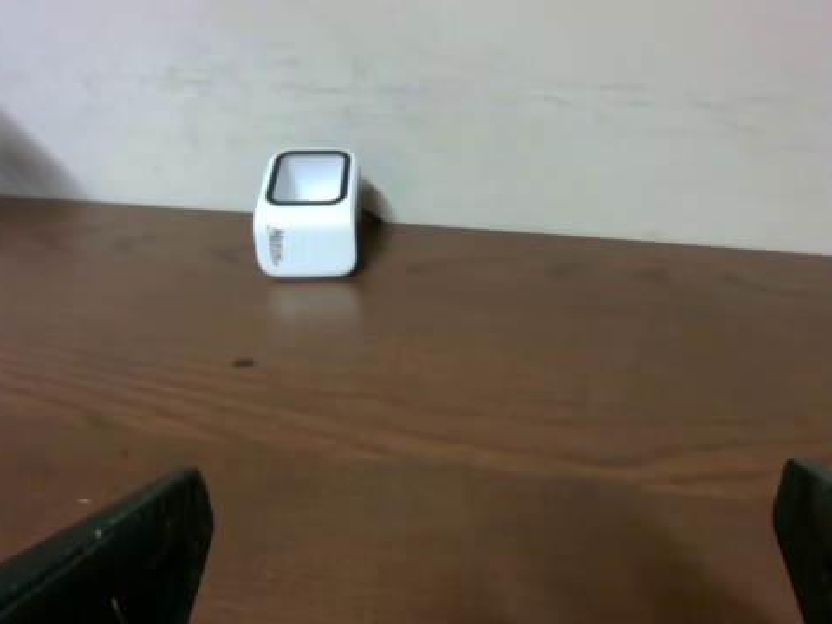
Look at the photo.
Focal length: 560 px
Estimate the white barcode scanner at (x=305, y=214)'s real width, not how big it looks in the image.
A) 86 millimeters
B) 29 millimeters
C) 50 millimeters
A)
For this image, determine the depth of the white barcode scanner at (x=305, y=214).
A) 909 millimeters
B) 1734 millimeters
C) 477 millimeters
C)
